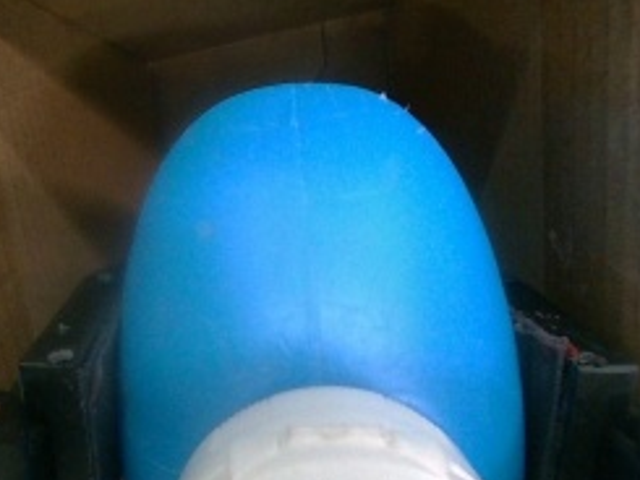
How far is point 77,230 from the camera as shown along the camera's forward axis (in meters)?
0.126

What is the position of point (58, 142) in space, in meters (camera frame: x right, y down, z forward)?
(-0.059, -0.022, 0.123)

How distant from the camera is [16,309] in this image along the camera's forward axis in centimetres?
8.0

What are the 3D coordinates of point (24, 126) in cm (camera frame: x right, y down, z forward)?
(-5.9, -2.3, 10.7)

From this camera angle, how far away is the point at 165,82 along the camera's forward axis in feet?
0.705

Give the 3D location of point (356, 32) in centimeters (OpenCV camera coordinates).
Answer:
(1.2, -7.7, 21.8)

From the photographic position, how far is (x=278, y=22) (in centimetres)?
20.2

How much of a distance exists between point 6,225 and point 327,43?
154mm

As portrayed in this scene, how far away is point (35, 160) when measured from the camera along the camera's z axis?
0.362ft

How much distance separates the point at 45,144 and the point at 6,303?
0.164ft

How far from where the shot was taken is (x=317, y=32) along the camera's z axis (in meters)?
0.218

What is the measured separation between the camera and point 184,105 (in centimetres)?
21.8

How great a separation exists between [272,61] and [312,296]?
16.9 centimetres

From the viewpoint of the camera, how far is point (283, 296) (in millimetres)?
68

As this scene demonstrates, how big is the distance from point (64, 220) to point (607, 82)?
0.103 metres

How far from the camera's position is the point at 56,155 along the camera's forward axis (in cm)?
12.1

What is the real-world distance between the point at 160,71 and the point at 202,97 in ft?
0.061

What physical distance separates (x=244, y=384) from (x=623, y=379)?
0.145 ft
